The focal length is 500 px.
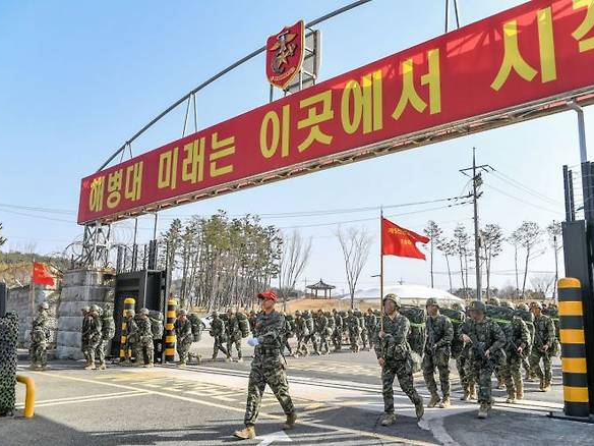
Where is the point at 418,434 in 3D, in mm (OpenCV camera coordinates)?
(1478, 2566, 6117)

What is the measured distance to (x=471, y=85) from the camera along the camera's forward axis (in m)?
8.27

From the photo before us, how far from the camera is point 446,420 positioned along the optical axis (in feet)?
23.0

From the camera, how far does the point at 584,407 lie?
6.65 meters

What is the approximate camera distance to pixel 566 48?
285 inches

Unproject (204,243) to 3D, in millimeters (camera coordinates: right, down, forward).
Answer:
(-10133, 2293, 55711)

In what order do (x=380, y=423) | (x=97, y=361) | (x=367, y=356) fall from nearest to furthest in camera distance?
(x=380, y=423) < (x=97, y=361) < (x=367, y=356)

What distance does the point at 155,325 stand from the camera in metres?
14.9

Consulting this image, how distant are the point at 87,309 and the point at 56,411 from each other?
7411 mm

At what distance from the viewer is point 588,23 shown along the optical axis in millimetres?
7079

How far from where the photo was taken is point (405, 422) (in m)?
6.84

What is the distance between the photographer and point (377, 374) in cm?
1313

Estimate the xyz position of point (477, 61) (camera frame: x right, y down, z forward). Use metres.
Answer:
(2.98, -2.66, 8.28)

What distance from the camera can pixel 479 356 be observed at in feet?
25.0

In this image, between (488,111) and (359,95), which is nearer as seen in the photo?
(488,111)

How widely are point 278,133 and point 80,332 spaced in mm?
9509

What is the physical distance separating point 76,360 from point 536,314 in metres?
13.3

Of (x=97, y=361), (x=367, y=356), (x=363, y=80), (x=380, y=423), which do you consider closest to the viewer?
(x=380, y=423)

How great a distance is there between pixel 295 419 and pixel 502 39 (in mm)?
6542

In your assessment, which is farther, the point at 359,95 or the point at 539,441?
the point at 359,95

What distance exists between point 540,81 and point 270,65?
6248 millimetres

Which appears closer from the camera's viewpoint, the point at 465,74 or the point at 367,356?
the point at 465,74

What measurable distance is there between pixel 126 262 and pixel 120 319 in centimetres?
190
